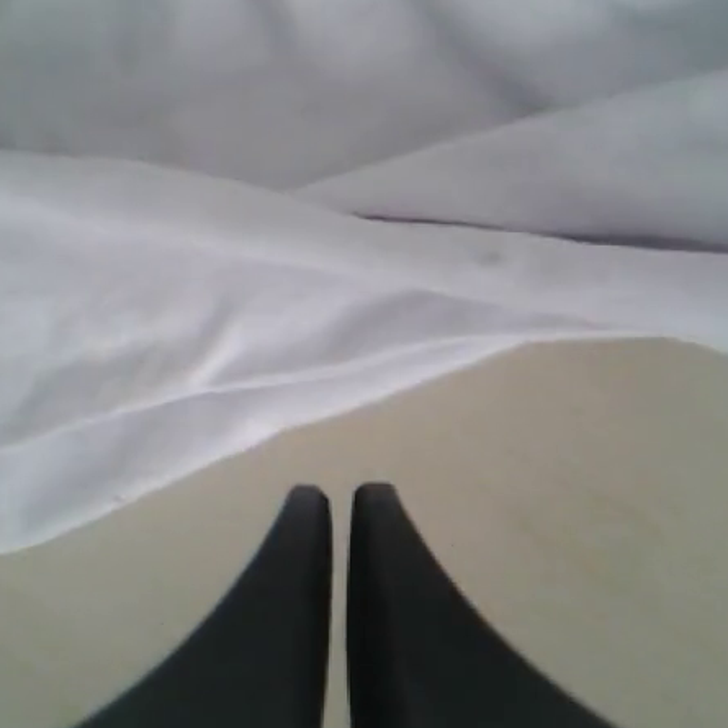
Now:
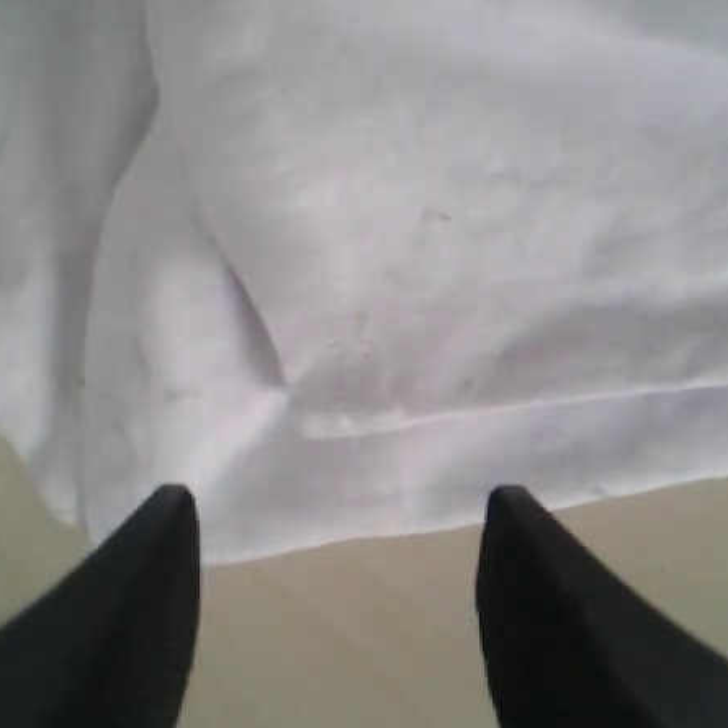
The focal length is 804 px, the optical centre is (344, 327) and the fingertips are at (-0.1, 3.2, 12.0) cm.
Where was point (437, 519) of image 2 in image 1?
[31, 534]
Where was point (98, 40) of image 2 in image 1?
out of view
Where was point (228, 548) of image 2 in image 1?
out of view
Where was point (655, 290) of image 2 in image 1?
[89, 353]
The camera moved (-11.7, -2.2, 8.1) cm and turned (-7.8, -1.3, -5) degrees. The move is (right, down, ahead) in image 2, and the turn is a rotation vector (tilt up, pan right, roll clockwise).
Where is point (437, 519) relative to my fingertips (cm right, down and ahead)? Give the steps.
Same point in image 1: (31, 534)
Lens distortion: small
Corrected for the turn = (31, 534) rotated by (7.8, 1.3, 5) degrees = (47, 393)
Disparity in x = 47 - 437 = -390 px
Pixels from centre = 47 - 344 = -297 px
Depth = (focal length * move right - pixels from centre * move ahead) / disparity = (804 * (-11.7) - (-297) * 8.1) / (-390) = (-9406.8 - (-2405.7)) / (-390) = -7001.1 / (-390) = 18.0 cm
Right of the camera = (x - centre x) * depth / focal length = (437 - 344) * 18.0 / 804 = 2.1 cm
Down from the camera = (y - centre y) * depth / focal length = (519 - 327) * 18.0 / 804 = 4.3 cm
Offset = (right, down, depth) - fingertips = (2.1, 4.3, 18.0) - (-0.1, 3.2, 12.0) = (2.2, 1.1, 6.0) cm
Would closing now pinch that exact spot? no
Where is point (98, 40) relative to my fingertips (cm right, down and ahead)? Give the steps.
Same point in image 1: out of view, so can't triangulate
Depth ≈ 18.2 cm
Right of the camera = (x - centre x) * depth / focal length = (98 - 344) * 18.2 / 804 = -5.6 cm
Down from the camera = (y - centre y) * depth / focal length = (40 - 327) * 18.2 / 804 = -6.5 cm
Offset = (right, down, depth) - fingertips = (-5.6, -6.5, 18.2) - (-0.1, 3.2, 12.0) = (-5.5, -9.7, 6.2) cm
Would closing now pinch that exact spot? no
